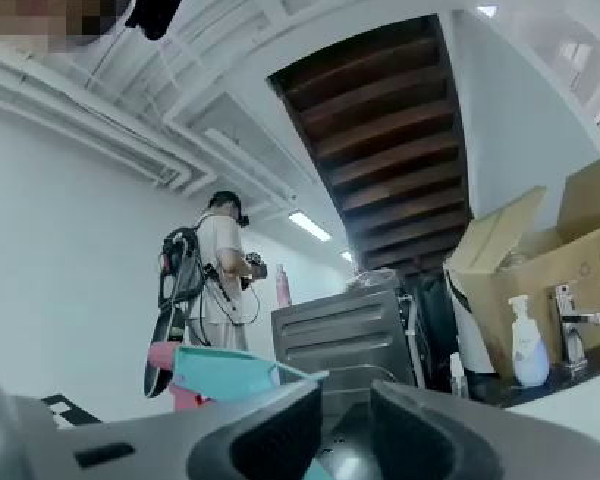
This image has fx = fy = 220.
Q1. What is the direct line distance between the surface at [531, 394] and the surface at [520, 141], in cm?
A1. 137.7 centimetres

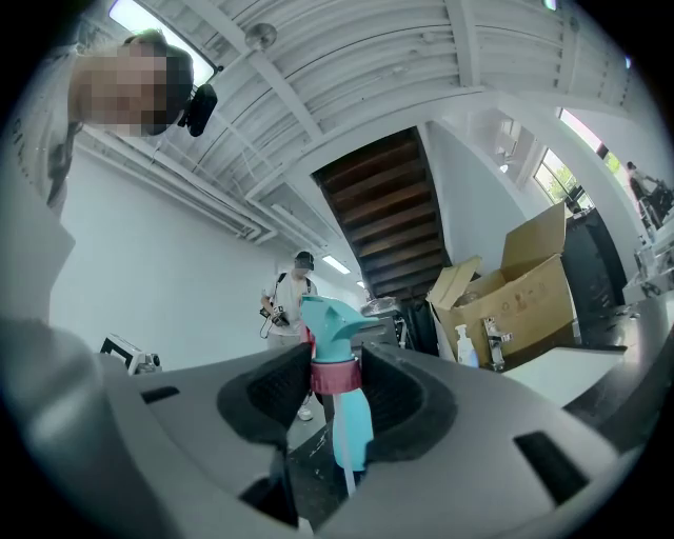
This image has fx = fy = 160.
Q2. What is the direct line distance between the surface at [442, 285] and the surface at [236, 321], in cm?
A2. 207.2 centimetres

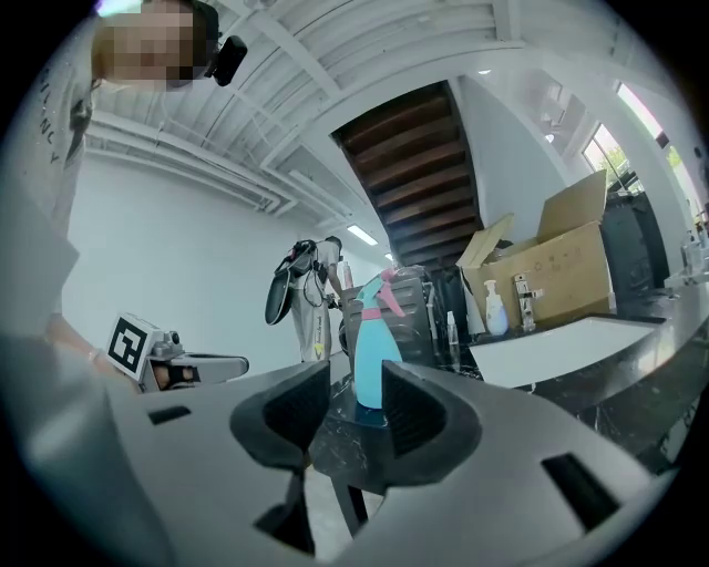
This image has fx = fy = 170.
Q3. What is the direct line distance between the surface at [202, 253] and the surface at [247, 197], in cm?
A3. 86.8 centimetres

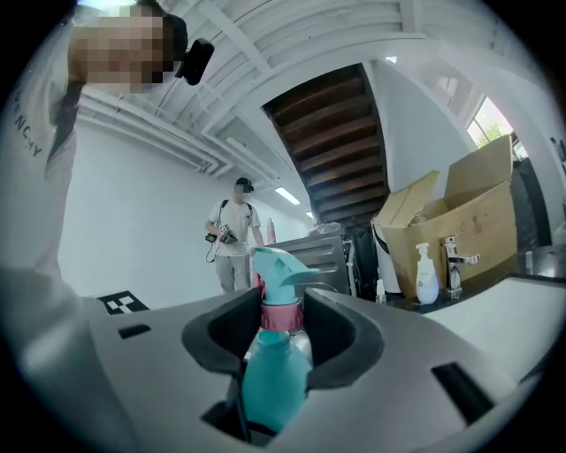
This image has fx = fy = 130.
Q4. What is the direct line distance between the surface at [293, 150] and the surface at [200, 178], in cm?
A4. 146.6 centimetres

